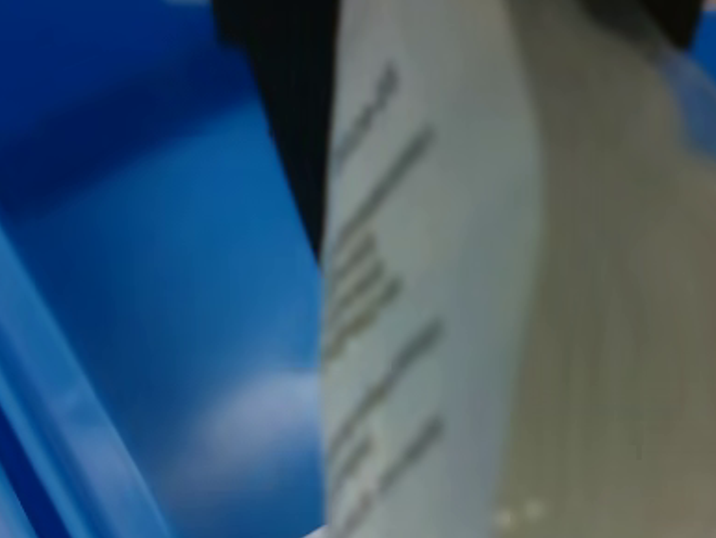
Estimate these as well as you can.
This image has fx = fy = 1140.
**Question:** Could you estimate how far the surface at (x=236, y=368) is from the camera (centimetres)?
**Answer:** roughly 26.9 centimeters

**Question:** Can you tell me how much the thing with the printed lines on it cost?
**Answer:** No, I can't tell its price.

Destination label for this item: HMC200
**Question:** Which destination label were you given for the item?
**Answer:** HMC200

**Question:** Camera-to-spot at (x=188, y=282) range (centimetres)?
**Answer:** roughly 28.0 centimeters

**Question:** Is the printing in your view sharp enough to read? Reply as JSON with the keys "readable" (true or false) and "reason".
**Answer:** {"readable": false, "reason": "the image is blurry"}

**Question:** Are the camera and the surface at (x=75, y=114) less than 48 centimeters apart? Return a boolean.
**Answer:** true

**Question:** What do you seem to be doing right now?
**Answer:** Probably picking or placing a packaged item

